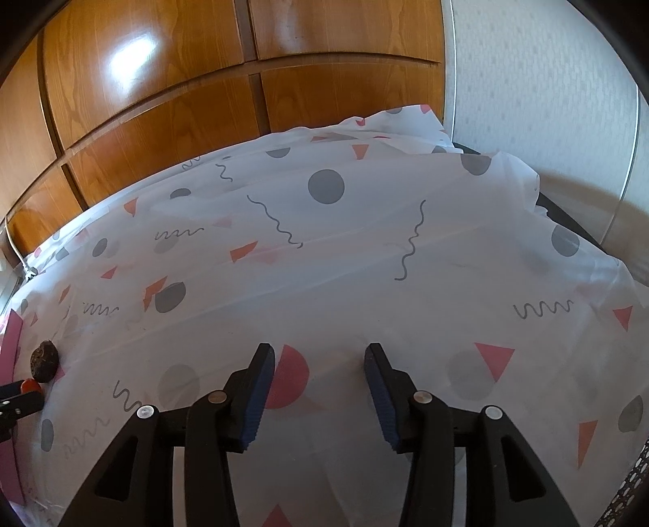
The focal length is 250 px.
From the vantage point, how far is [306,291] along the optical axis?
160 millimetres

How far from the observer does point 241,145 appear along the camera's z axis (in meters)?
0.354

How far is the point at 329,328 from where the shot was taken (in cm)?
13.9

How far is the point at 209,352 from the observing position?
13.5cm

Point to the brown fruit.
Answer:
(44, 360)

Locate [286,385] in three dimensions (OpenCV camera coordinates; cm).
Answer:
(-1.7, 5.2, 11.8)

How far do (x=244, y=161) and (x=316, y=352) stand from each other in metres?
0.245

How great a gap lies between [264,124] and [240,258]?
0.302 m

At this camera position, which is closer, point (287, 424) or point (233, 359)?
point (287, 424)

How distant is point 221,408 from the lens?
67 mm

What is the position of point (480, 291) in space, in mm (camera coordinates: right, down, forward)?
(108, 6, 142)

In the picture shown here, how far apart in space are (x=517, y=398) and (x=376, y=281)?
0.116m

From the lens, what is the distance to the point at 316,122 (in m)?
0.374

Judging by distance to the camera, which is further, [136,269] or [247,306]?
[136,269]

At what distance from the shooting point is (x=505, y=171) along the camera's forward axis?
0.156 meters

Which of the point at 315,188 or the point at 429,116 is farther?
the point at 429,116

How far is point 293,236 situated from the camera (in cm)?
20.0

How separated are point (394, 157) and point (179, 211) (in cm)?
24.1
